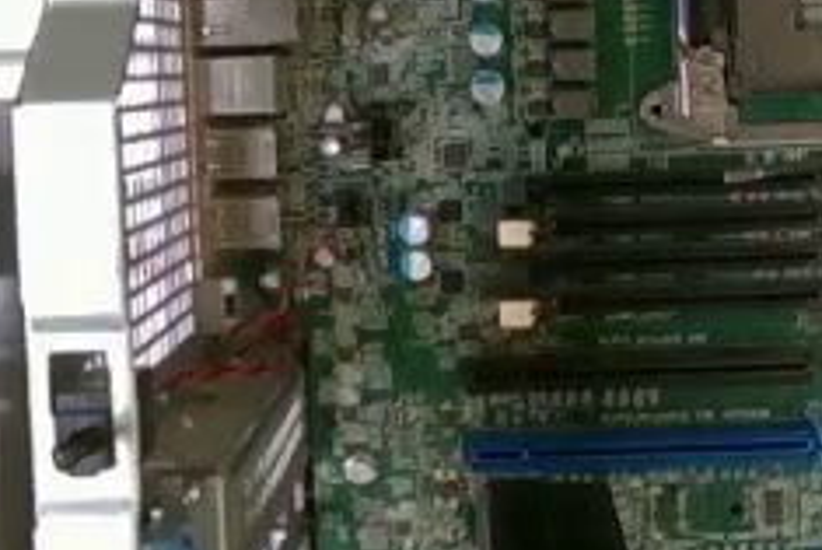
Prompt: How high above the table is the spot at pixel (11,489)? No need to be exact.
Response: 0 cm

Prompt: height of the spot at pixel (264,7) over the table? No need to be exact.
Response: 4 cm

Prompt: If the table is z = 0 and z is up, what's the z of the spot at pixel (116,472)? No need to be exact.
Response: 16 cm

